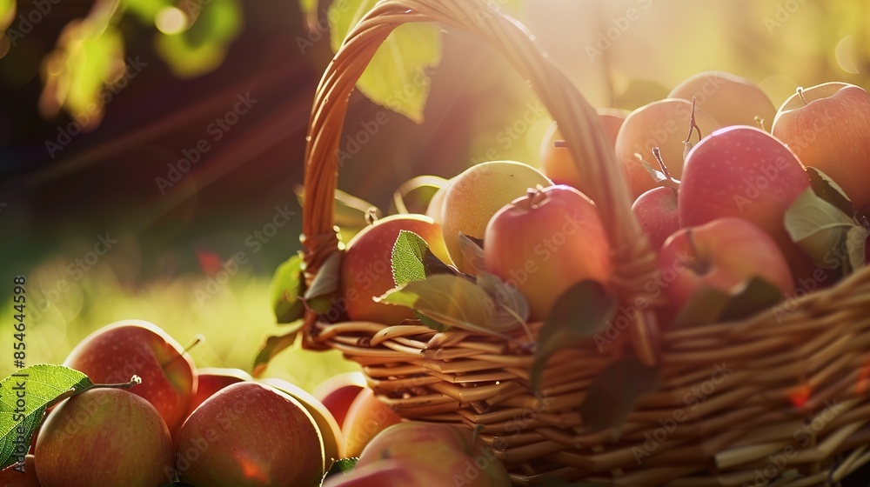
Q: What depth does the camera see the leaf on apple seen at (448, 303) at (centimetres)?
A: Approximately 66.8 cm
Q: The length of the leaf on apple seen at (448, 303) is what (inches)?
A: Approximately 3.0 in
